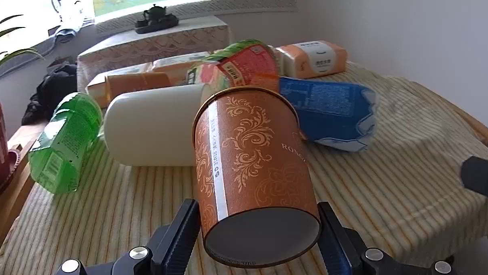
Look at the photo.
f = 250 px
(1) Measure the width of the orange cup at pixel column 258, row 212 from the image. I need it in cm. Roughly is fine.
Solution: Roughly 5 cm.
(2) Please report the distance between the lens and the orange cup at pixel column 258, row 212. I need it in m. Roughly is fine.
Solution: I'd estimate 0.09 m.
